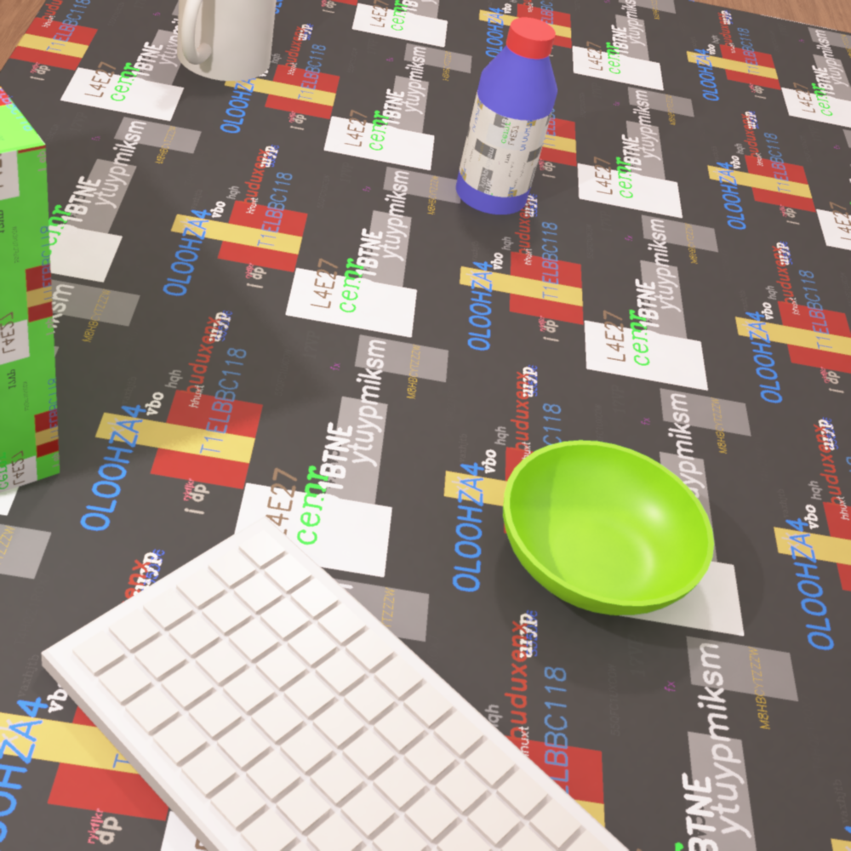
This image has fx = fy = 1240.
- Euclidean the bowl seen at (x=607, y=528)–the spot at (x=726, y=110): 20 inches
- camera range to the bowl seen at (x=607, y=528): 26 inches
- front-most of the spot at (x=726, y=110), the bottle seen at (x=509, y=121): the bottle seen at (x=509, y=121)
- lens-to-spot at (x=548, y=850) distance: 20 inches
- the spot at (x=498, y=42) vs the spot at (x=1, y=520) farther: the spot at (x=498, y=42)
